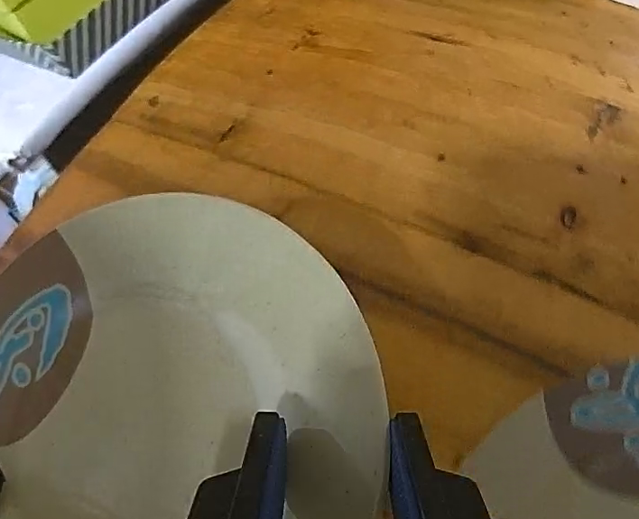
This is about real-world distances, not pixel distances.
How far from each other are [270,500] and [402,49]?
261 mm

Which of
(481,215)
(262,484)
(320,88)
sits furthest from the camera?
(320,88)

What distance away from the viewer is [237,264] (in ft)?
0.488

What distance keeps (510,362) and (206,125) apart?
8.04 inches

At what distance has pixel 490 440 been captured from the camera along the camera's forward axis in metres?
0.153

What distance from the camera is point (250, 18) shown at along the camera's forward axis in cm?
35.1

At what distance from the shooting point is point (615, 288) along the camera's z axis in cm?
18.7

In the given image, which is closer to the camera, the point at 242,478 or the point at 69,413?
the point at 242,478

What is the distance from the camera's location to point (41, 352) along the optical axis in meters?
0.158

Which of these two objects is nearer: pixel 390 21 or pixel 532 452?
pixel 532 452

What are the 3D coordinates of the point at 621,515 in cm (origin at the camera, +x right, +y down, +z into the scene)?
(9.1, 7.7, 13.7)

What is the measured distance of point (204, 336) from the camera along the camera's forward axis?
0.484 ft

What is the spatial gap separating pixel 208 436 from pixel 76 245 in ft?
0.252

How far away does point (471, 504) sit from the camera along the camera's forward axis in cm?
8.5

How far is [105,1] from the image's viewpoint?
14.47 inches

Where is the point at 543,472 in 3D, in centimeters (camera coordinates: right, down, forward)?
(6.7, 6.3, 14.7)

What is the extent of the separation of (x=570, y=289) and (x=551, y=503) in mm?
81

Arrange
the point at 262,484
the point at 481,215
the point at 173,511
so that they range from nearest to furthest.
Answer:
the point at 262,484
the point at 173,511
the point at 481,215

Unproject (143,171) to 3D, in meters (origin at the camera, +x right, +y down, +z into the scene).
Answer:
(-0.097, -0.049, 0.292)

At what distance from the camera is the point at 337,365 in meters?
0.127

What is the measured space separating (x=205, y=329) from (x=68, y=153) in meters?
0.328

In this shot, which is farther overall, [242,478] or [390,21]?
[390,21]

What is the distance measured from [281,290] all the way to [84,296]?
0.220 ft
